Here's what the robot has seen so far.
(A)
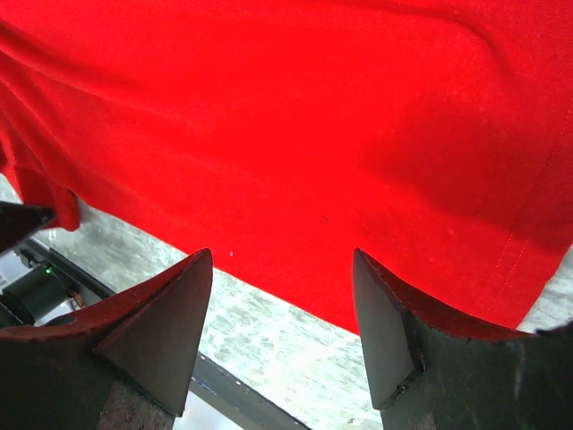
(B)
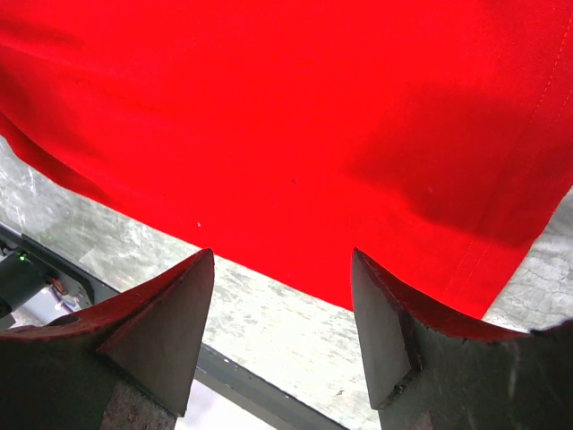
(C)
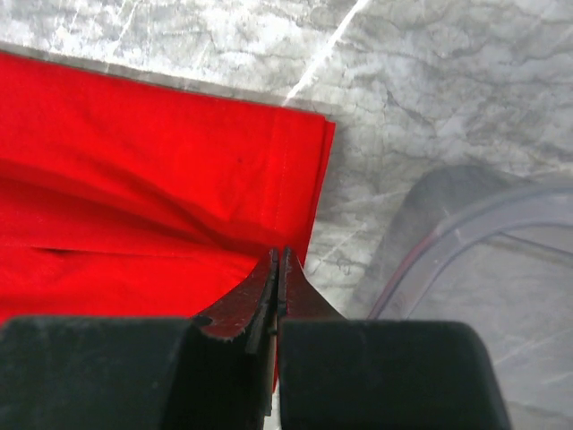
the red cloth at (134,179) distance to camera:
18.2 cm
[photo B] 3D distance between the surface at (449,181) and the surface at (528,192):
2.9 cm
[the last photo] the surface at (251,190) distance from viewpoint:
18.3 cm
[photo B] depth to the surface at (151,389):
8.5 cm
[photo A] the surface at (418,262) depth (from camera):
19.3 cm
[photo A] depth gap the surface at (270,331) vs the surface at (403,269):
11.1 cm
